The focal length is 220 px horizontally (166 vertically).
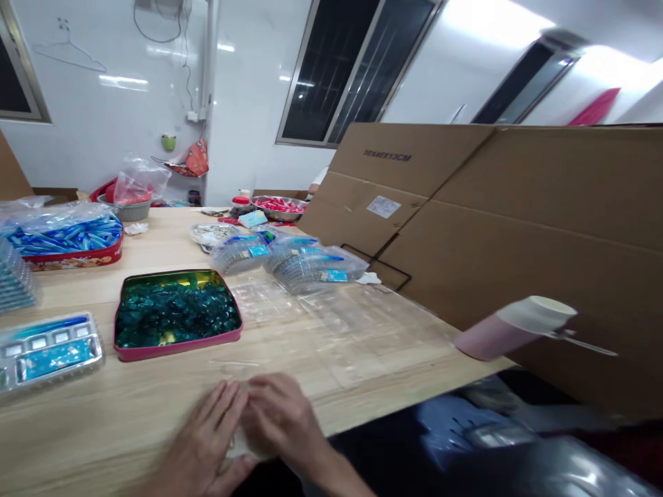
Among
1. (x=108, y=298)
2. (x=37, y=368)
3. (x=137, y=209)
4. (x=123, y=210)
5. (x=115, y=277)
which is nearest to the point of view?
(x=37, y=368)

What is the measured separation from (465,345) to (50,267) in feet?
3.53

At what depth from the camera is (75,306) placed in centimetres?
29.0

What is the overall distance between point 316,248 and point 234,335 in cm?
43.9

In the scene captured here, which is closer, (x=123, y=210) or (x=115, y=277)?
(x=115, y=277)

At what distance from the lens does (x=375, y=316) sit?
665mm

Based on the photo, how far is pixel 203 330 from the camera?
362mm

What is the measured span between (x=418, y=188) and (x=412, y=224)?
12.3cm

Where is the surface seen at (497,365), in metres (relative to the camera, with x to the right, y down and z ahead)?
(0.317, 0.335, 0.683)

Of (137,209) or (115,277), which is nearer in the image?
(115,277)

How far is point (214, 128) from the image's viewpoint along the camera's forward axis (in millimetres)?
1374

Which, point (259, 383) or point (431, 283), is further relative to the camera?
point (431, 283)

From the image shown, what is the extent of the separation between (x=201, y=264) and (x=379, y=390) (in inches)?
21.23

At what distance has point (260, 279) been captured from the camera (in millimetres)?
631

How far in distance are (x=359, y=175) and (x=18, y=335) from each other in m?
0.99

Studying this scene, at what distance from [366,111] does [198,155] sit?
6.603 ft

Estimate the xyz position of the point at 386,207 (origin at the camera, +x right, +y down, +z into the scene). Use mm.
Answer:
(146, -166, 812)

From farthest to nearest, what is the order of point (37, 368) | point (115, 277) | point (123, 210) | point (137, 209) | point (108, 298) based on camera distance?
point (137, 209) > point (123, 210) > point (115, 277) > point (108, 298) > point (37, 368)

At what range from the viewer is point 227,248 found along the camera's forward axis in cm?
55.0

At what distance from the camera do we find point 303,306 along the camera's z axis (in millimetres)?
587

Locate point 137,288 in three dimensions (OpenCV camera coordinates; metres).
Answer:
(-0.434, 0.135, 0.385)

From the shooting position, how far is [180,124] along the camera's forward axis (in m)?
1.33

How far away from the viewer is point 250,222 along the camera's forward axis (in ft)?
3.07
